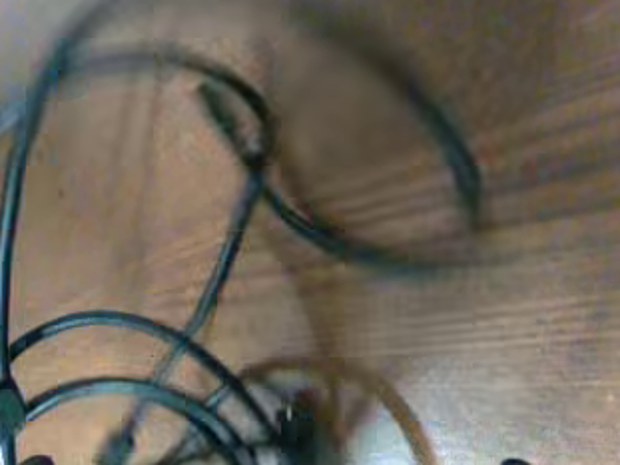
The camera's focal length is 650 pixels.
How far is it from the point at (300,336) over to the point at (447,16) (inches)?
The distance is about 5.0 in.
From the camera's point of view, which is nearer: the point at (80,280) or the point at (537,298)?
It looks like the point at (537,298) is nearer.
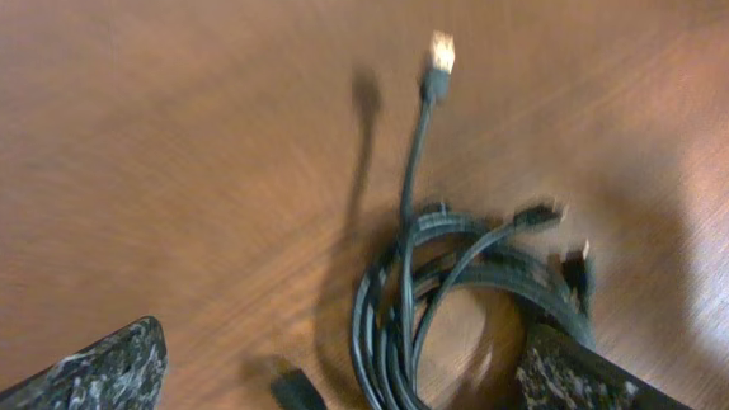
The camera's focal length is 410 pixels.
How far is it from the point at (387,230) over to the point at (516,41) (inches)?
The distance is about 7.3 in.
